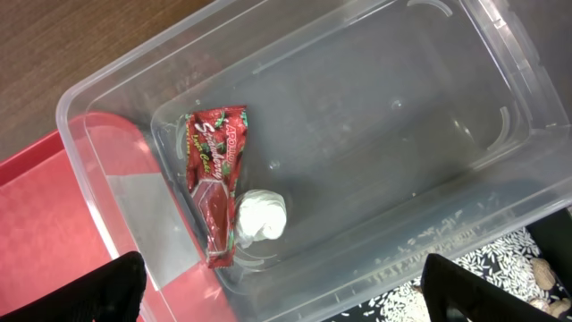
- depth reading for the spot at (x=172, y=288): 19.4 cm.
- depth reading for the spot at (x=193, y=173): 24.7 cm.
- farther target (the spot at (x=26, y=115), the spot at (x=503, y=96)): The spot at (x=26, y=115).
- the spot at (x=299, y=300) distance from lens: 18.4 cm.
- distance camera to the spot at (x=337, y=37): 26.4 cm.
